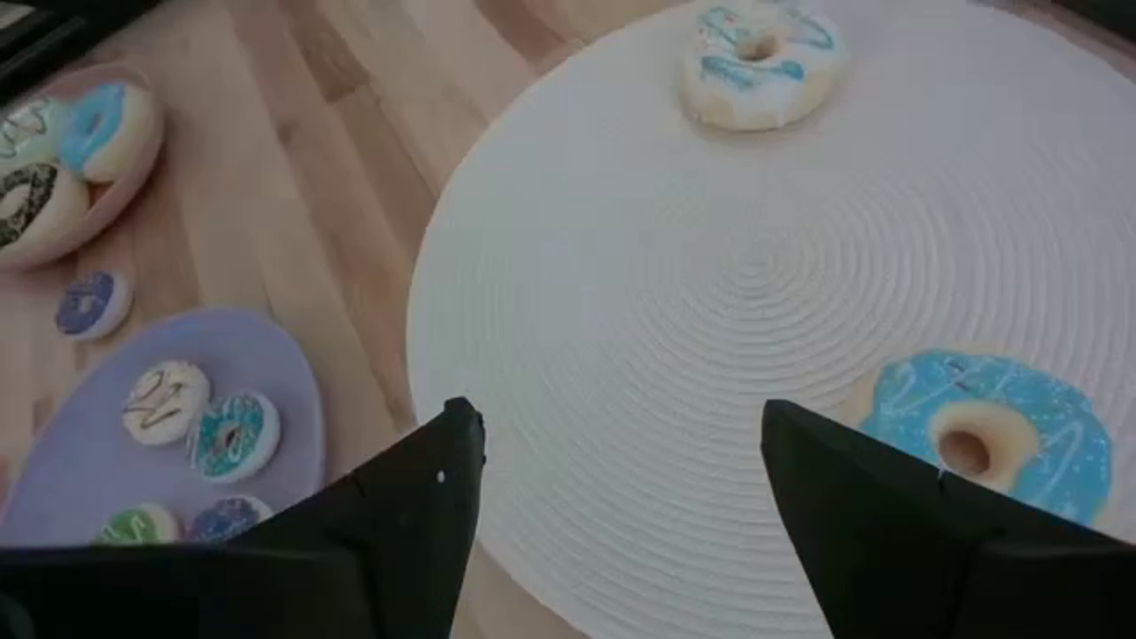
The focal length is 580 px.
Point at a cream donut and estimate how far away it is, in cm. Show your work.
Position in the image: (764, 61)
Edge pixels: (682, 65), (844, 65)
Size in pixels = 844 − 682 = 162 px
Actual size ≈ 7.9 cm
Distance from the camera = focal length × actual size / size in pixels = 580 × 7.9 / 162 = 28.3 cm
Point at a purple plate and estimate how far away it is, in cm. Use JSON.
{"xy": [96, 473], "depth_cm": 32.5}
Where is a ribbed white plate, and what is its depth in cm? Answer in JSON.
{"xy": [677, 272], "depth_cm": 28.6}
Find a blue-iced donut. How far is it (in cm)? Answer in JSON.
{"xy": [952, 393], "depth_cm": 20.4}
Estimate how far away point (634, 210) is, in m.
0.308
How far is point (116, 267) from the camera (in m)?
0.412
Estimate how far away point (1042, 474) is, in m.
0.185
